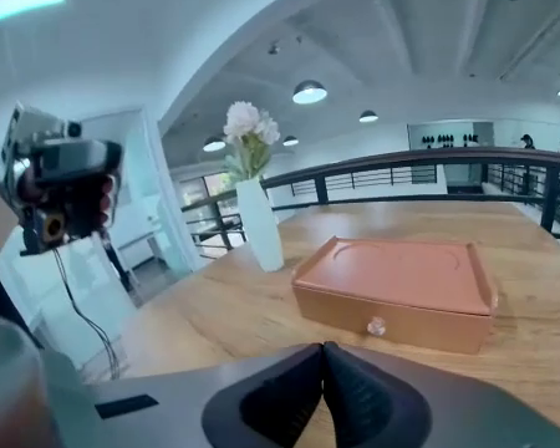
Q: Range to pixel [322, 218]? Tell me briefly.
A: It's roughly 820 mm from the lens.
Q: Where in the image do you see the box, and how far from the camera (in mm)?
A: [400, 291], 176 mm
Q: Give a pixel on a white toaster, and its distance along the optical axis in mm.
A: I can't spot any white toaster.
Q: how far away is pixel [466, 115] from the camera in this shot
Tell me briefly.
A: 3920 mm, roughly.
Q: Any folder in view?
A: No.
